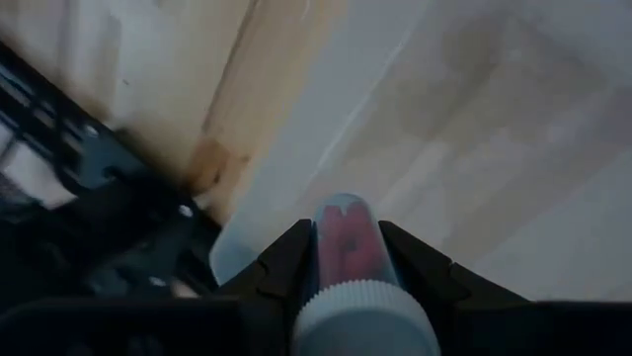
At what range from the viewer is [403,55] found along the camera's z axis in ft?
0.57

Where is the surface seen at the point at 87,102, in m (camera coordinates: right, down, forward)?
(-0.209, -0.071, 0.287)

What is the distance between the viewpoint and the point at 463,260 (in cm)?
20.5

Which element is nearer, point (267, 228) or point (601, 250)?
point (601, 250)

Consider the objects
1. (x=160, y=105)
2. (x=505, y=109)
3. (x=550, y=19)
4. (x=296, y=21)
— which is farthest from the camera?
(x=160, y=105)

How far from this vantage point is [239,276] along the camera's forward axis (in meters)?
0.07

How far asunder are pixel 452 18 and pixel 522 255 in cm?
14.1

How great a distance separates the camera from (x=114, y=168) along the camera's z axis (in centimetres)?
27.1

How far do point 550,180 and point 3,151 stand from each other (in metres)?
0.51

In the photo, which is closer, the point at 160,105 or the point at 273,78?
the point at 273,78

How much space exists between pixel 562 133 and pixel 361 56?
0.11 meters

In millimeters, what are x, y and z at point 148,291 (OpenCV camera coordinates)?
(-159, 103, 298)

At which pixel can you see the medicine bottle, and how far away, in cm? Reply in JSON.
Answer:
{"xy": [345, 251], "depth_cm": 7.5}

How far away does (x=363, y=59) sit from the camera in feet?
0.60

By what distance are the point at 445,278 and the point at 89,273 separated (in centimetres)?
25.9

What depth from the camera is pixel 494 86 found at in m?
0.16

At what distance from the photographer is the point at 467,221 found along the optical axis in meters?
0.20

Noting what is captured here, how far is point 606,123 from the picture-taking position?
15.1cm
